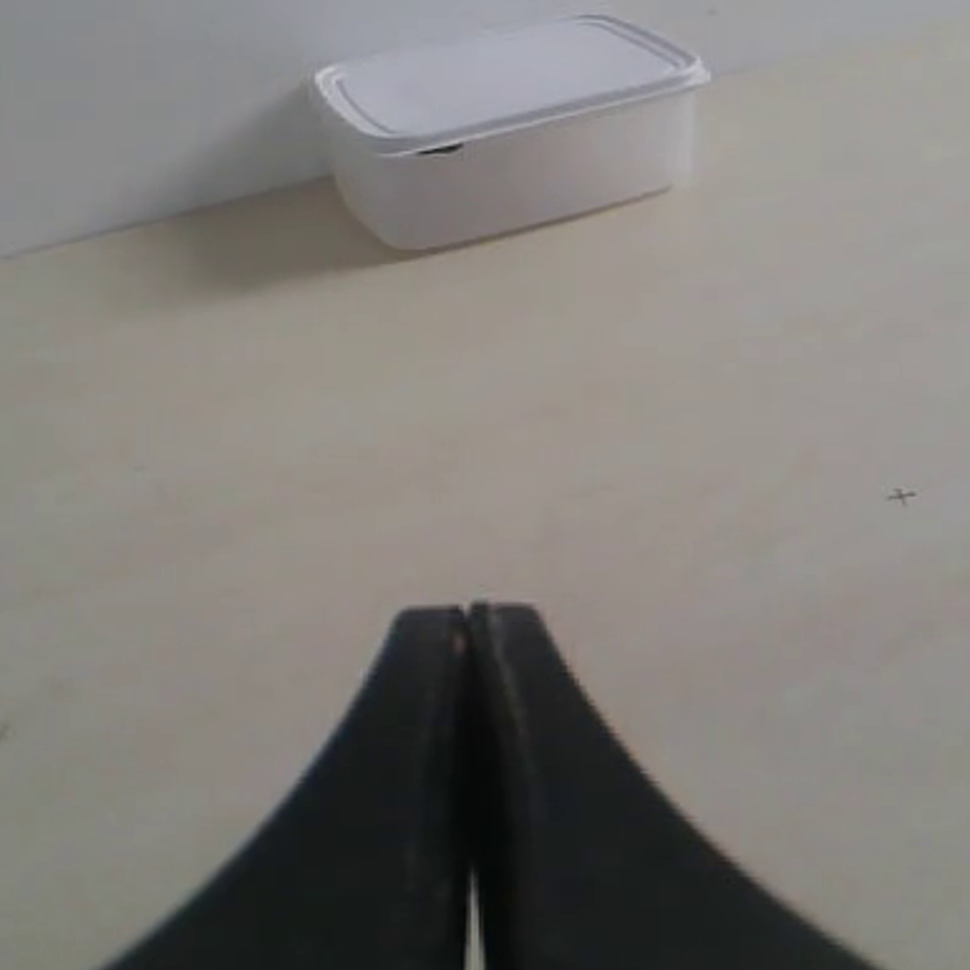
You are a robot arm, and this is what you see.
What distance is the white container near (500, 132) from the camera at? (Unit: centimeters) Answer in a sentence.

From the viewpoint of this photo, the white container near (500, 132) is 58.0 cm away.

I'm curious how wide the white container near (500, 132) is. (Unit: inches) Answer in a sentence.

In reality, the white container near (500, 132) is 7.1 in wide.

